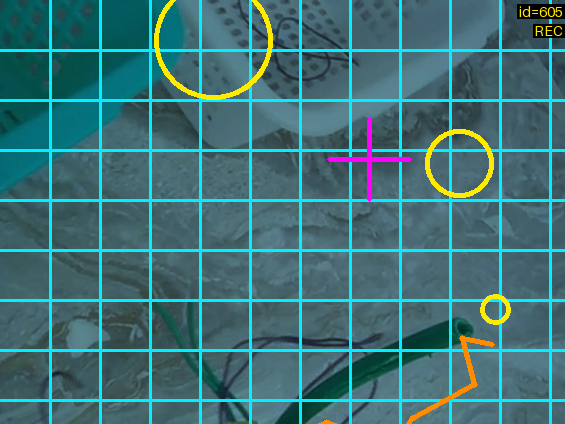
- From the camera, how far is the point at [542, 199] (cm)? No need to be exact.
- ~55 cm
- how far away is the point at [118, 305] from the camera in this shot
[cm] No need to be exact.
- ~30 cm
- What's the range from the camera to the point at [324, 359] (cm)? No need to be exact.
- ~36 cm
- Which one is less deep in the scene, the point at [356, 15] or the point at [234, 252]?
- the point at [234, 252]
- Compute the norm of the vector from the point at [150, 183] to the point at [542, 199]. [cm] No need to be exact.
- ~38 cm
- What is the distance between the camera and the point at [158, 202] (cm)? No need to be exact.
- ~34 cm
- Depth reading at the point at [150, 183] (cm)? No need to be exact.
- ~34 cm
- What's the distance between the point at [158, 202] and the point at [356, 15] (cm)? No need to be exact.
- ~25 cm
